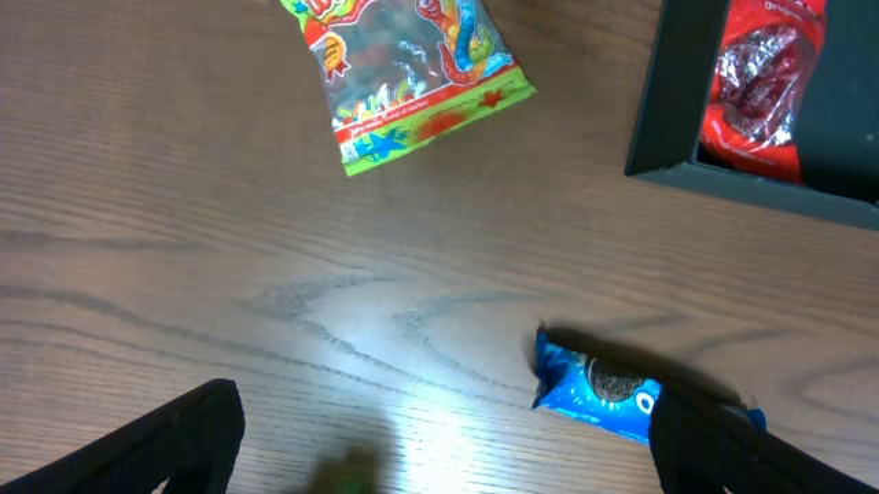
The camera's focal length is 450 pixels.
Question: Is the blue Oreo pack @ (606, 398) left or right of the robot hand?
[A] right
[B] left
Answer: [A] right

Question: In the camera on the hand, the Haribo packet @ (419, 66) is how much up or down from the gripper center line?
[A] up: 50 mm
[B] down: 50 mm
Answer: [A] up: 50 mm

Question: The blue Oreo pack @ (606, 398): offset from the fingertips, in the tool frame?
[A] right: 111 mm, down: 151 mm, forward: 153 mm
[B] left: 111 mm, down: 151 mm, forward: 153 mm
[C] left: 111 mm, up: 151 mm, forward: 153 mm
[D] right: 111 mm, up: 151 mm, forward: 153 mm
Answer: [A] right: 111 mm, down: 151 mm, forward: 153 mm

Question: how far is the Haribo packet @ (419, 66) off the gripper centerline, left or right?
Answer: left: 15 mm

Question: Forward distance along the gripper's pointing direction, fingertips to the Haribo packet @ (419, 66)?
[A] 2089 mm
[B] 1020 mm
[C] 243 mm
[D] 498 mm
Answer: [C] 243 mm

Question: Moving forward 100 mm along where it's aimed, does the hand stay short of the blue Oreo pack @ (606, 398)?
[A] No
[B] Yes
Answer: [B] Yes

